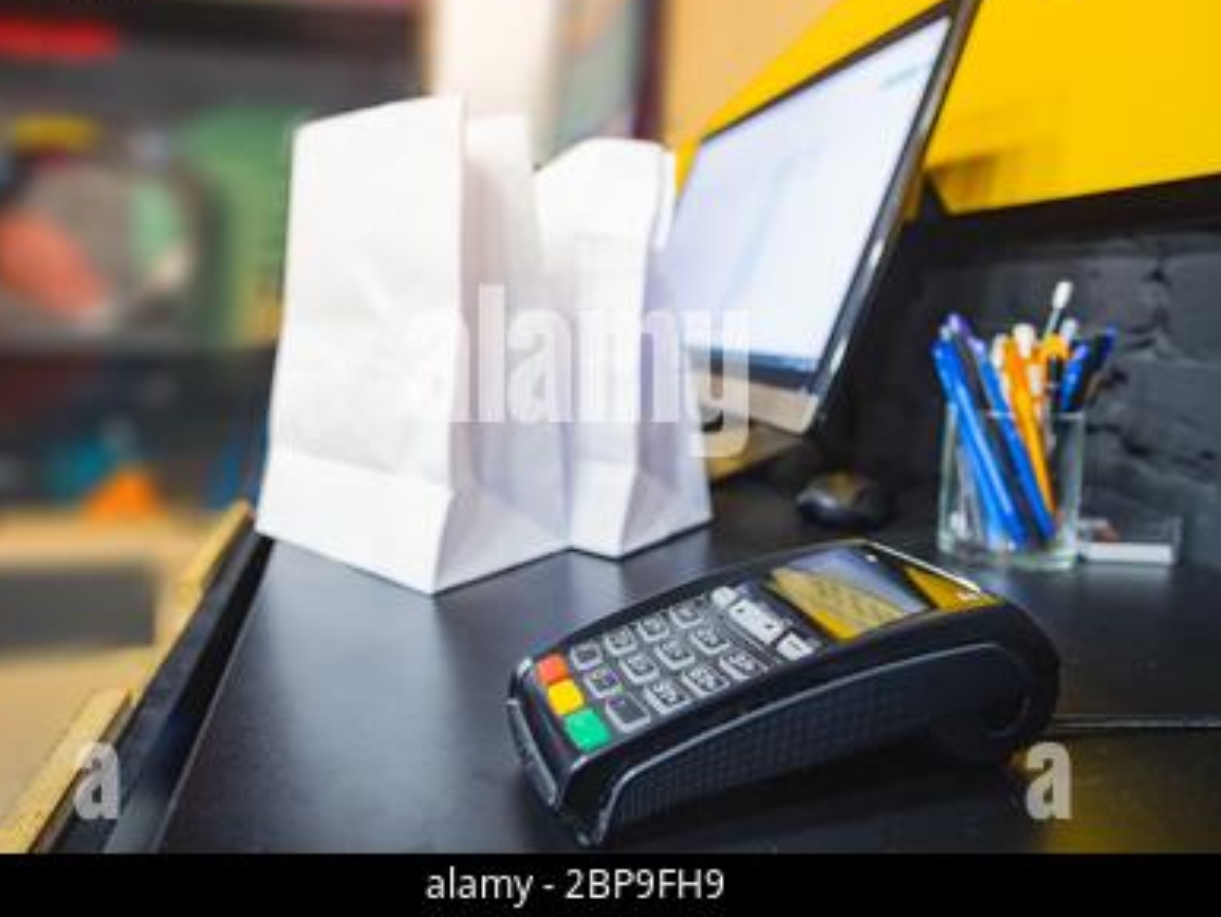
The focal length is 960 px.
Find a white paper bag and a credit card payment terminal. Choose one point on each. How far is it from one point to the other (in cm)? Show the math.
White paper bag: at (404, 353), depth ≈ 53.6 cm
Credit card payment terminal: at (775, 683), depth ≈ 32.4 cm
Offset across the image ≈ 20.4 cm
Depth offset = 53.6 − 32.4 = 21.2 cm
Total distance = √(offset across the image² + depth offset²) = √(20.4² + 21.2²) = 29.4 cm
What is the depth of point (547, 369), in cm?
56.1
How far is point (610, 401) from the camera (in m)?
0.573
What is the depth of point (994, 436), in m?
0.567
